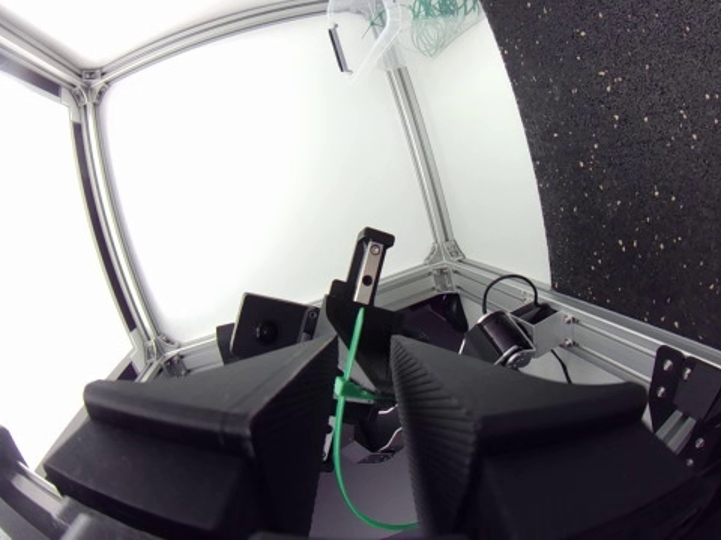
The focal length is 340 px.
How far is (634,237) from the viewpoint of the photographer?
11.55 inches

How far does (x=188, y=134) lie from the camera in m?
0.665

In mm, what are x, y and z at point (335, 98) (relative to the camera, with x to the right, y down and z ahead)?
(-59, -397, 719)

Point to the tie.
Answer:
(344, 390)

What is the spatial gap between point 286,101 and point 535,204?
572 millimetres

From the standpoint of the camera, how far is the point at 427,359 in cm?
7.8

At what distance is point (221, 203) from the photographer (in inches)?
28.11

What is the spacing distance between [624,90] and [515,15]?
0.611ft

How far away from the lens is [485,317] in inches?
17.58

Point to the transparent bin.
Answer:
[371, 35]

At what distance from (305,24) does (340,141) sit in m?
0.321

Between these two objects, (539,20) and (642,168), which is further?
(539,20)

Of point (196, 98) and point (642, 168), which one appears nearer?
point (642, 168)

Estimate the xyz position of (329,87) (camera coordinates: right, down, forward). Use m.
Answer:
(-0.074, -0.422, 0.711)

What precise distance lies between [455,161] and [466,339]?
0.390 m

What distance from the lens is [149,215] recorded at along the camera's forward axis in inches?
26.79

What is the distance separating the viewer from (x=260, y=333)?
0.713ft

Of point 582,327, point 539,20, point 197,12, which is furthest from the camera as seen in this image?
point 197,12

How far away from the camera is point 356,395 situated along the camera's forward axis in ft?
0.407
